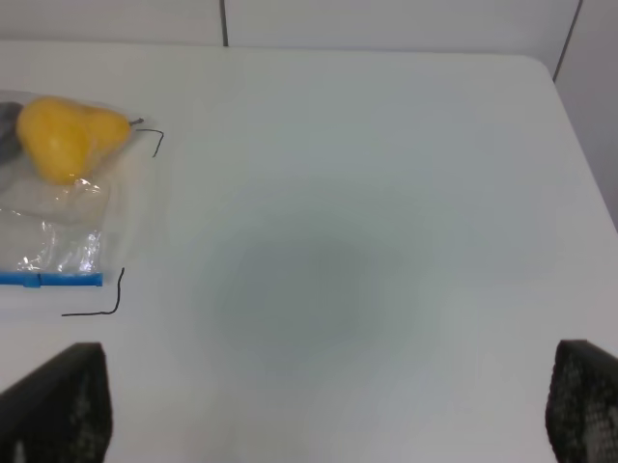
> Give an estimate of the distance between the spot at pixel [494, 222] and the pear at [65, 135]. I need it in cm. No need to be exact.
37 cm
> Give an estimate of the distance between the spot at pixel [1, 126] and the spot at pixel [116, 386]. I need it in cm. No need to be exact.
28 cm
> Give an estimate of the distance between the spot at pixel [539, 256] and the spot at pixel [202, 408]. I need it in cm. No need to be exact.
29 cm
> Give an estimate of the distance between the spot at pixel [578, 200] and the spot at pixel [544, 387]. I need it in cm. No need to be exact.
20 cm
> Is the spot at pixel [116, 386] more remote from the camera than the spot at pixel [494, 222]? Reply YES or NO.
NO
